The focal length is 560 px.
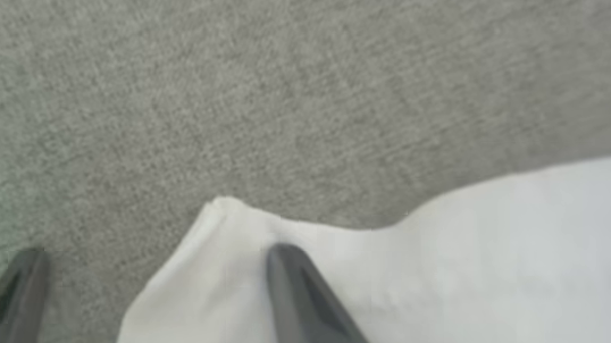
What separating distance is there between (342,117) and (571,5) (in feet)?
0.175

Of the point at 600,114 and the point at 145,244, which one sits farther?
the point at 600,114

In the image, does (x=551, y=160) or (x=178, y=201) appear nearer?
(x=178, y=201)

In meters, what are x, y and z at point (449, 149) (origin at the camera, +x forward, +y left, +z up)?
(0.114, -0.026, 0.004)

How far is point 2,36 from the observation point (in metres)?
0.099

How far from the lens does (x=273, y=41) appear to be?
11.1 centimetres

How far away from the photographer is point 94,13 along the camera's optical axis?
105mm

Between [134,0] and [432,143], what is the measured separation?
0.063m

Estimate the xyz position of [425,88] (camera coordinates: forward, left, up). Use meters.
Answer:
(0.116, -0.022, 0.015)

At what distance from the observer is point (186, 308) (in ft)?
0.309

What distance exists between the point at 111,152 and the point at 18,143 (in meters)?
0.017

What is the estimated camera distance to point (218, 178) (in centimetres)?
10.1

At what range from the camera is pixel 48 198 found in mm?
92

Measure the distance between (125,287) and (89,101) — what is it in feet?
0.117

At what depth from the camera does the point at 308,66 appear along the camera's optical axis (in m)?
0.112

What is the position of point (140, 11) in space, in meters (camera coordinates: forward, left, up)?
(0.107, 0.031, 0.031)

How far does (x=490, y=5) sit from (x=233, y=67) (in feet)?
0.172

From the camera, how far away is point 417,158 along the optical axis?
0.112 meters

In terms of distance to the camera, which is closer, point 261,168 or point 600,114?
point 261,168

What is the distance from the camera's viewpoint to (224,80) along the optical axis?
4.20 inches
